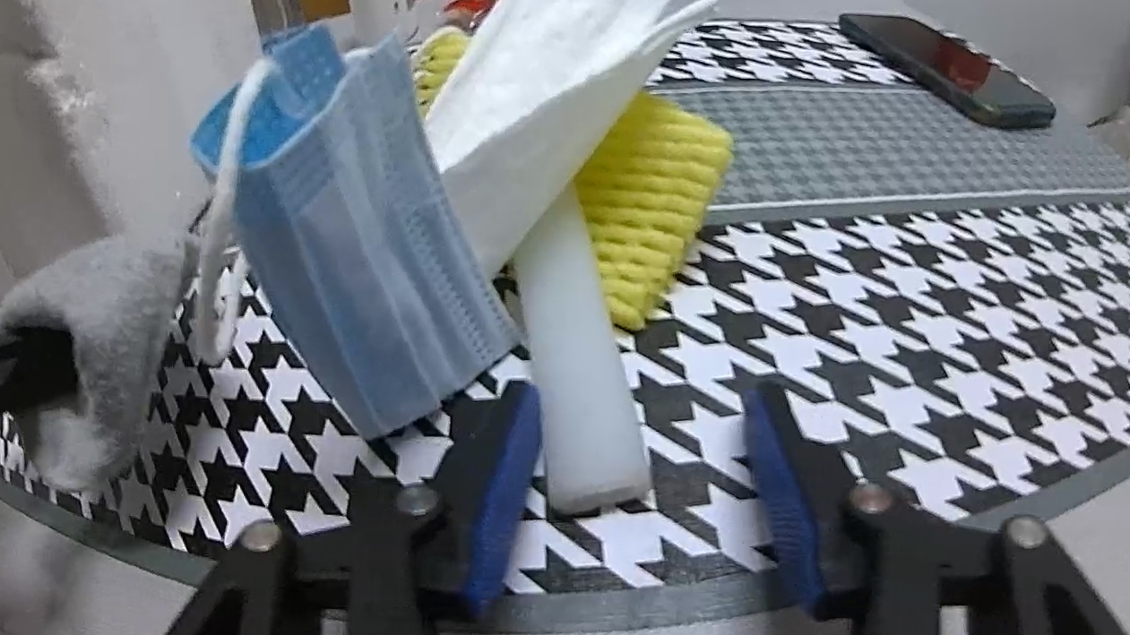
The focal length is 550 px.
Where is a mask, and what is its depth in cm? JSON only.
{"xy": [354, 244], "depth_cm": 9.0}
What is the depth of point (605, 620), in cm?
9.1
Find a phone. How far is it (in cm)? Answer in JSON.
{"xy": [932, 57], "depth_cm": 30.0}
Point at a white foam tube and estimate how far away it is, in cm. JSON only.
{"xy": [593, 441], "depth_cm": 11.4}
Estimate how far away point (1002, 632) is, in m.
0.05
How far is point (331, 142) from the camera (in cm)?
7.8
